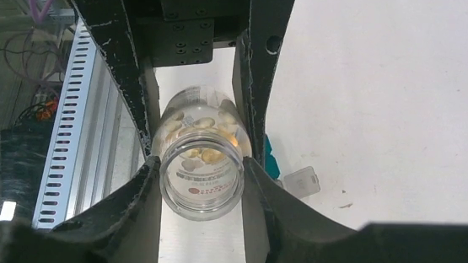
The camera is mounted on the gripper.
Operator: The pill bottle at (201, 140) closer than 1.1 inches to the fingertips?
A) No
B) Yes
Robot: B)
